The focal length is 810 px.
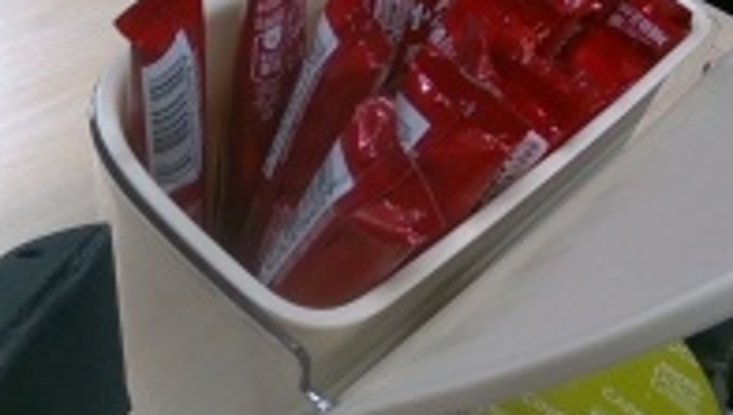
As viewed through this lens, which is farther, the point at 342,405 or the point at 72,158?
the point at 72,158

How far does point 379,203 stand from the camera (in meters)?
0.124

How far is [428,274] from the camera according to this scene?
0.129 m

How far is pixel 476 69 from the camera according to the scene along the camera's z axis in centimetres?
14.9

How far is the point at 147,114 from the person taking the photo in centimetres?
13.6

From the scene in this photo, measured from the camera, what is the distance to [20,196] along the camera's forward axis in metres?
0.300

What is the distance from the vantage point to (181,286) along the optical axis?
0.421 feet

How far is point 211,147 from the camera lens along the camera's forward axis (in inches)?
6.56

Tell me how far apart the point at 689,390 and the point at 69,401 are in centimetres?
11.7

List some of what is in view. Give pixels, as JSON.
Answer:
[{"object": "white-and-clear dispenser", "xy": [211, 330]}]

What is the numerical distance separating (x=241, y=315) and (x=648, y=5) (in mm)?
148

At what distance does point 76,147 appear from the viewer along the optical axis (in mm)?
324

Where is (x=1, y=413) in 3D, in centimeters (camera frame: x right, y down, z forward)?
(-3.1, 1.8, 6.9)

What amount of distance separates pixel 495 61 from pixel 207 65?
5.8 cm

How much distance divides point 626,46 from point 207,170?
0.370 feet

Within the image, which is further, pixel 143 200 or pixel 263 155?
pixel 263 155

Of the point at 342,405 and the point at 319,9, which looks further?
the point at 319,9

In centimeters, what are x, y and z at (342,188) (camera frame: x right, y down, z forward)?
(-0.4, -0.3, 12.8)
